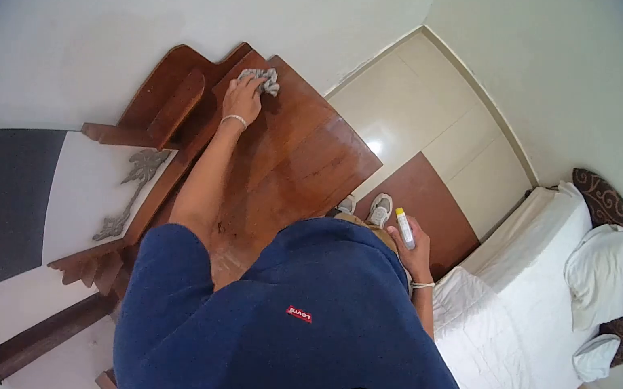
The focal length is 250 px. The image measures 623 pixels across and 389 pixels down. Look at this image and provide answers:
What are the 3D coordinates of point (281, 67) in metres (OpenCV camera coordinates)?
(-0.090, -0.383, 0.675)

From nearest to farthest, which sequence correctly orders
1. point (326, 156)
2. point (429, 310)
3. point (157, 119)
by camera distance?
1. point (429, 310)
2. point (157, 119)
3. point (326, 156)

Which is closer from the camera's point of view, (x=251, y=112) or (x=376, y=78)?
(x=251, y=112)

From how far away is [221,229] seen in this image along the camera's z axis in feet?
2.46

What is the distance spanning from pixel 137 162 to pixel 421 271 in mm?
749

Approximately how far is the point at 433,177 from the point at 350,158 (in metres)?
0.85

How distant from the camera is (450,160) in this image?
125.4cm

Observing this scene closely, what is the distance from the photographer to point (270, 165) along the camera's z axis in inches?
27.84

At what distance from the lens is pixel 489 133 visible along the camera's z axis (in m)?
1.17

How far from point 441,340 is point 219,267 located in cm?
93.5

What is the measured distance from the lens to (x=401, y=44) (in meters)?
1.20

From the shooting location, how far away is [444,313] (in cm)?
87.8

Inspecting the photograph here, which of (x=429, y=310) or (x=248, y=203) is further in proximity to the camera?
(x=248, y=203)

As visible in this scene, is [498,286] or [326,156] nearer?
[326,156]

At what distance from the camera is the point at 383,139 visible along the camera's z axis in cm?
135.4

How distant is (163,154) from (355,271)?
636 millimetres

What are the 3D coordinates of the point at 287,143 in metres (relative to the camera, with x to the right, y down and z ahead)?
(-0.066, -0.146, 0.696)

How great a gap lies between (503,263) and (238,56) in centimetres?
124.0

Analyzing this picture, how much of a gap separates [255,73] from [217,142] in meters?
0.22

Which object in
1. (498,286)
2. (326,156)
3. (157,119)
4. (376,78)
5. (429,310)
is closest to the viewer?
(429,310)

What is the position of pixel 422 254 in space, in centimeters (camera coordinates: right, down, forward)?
(24.1, 12.8, 49.2)

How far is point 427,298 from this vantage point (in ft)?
1.49

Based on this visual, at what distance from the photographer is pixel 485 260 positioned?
3.038ft
